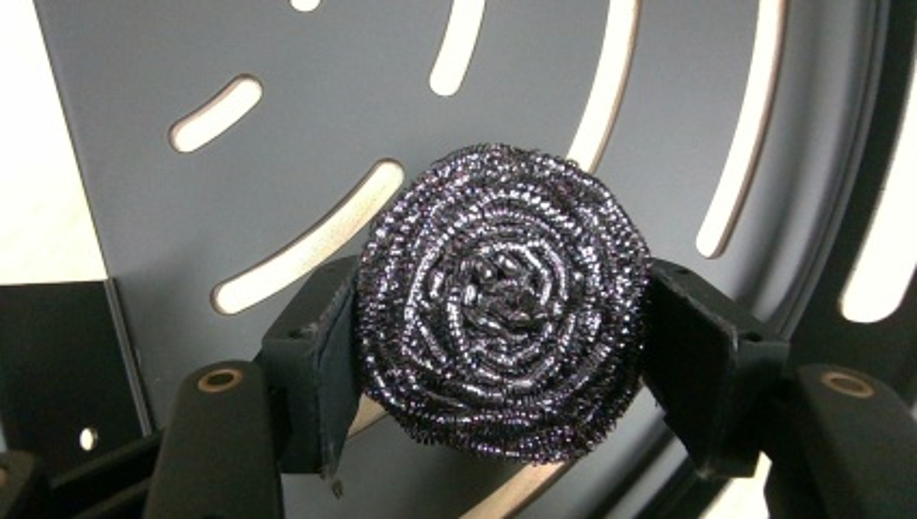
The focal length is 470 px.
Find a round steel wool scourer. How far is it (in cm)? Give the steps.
Location: (504, 262)
Edges: (484, 452), (518, 149)
Size in pixels = √((518 - 484)² + (452 - 149)²) = 305 px
True size ≈ 5.5 cm
Depth = focal length × true size / size in pixels = 470 × 5.5 / 305 = 8.5 cm
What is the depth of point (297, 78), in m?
0.12
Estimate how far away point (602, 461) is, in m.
0.12
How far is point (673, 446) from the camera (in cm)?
12.3
